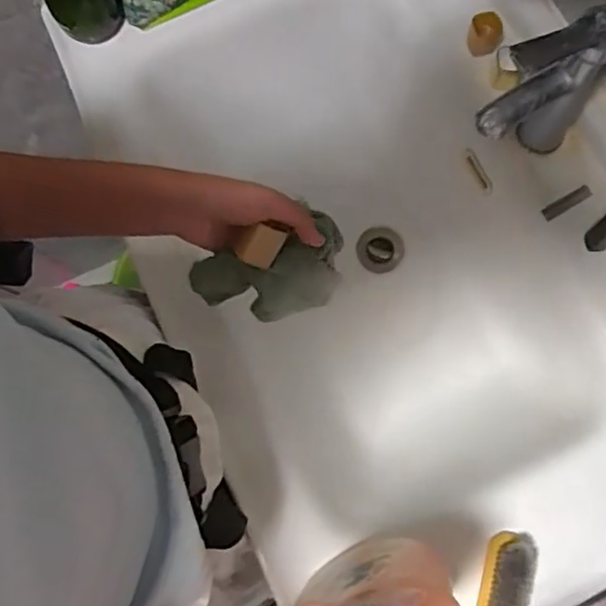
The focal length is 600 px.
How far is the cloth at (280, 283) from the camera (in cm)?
50.9
